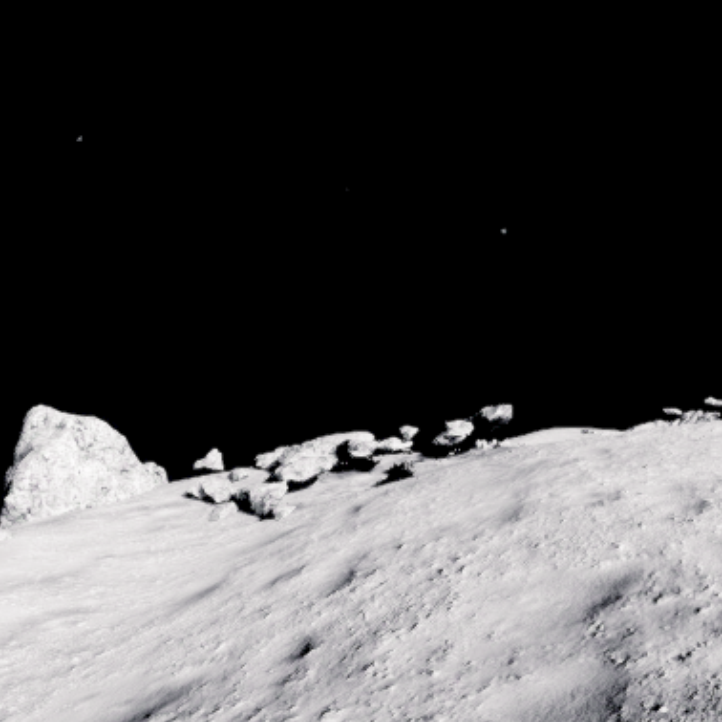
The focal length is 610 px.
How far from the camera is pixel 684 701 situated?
3.01 metres

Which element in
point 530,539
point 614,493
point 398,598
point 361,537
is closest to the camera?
point 398,598

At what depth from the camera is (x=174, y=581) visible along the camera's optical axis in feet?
29.6

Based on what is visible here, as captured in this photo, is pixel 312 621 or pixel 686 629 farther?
pixel 312 621

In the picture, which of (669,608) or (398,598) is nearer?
(669,608)

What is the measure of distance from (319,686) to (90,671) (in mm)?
3100

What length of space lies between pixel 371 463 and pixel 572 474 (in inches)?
269

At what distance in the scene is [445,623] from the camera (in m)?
5.23

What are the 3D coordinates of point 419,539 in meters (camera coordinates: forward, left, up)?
(7.51, -0.76, -2.30)

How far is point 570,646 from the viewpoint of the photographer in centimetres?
418

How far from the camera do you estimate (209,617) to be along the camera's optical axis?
7087 mm

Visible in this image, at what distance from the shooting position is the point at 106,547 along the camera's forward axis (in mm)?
10924

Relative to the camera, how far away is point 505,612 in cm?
510

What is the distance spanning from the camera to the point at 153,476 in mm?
15819

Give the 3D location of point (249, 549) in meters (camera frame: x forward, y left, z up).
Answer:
(9.52, 1.65, -2.96)

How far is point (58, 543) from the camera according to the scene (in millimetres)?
11312

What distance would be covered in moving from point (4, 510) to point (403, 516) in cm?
891

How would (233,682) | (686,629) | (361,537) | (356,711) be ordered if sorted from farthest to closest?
(361,537), (233,682), (356,711), (686,629)

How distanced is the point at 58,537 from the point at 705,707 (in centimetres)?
1140

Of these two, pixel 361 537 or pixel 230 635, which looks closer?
pixel 230 635

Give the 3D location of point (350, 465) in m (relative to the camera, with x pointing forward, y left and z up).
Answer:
(14.58, 0.16, -2.59)

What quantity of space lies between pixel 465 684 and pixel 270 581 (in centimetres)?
404

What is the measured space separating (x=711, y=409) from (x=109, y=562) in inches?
452
